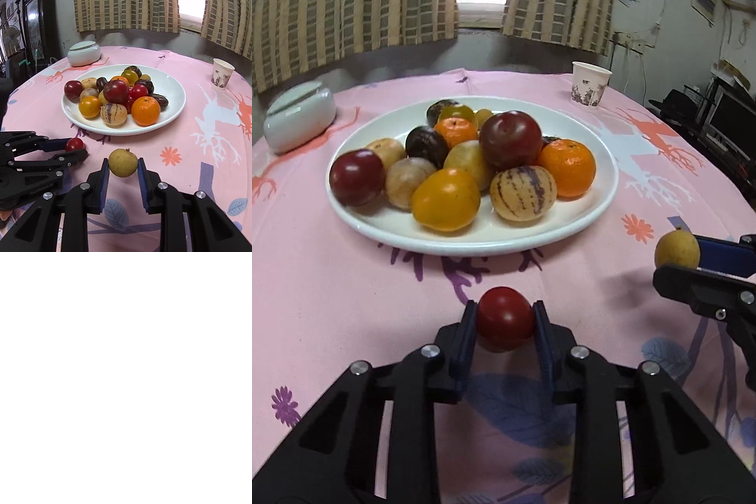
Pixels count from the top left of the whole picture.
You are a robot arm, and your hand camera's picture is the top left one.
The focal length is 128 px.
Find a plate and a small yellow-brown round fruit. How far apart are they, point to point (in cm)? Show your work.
Plate: pixel (172, 104), depth ≈ 23.9 cm
Small yellow-brown round fruit: pixel (123, 163), depth ≈ 10.7 cm
Offset across the image ≈ 12.5 cm
Depth offset = 23.9 - 10.7 = 13.2 cm
Straight-line distance = √(offset across the image² + depth offset²) = √(12.5² + 13.2²) = 18.2 cm
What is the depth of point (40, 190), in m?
0.082
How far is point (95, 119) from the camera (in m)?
0.224
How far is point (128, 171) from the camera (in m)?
0.107
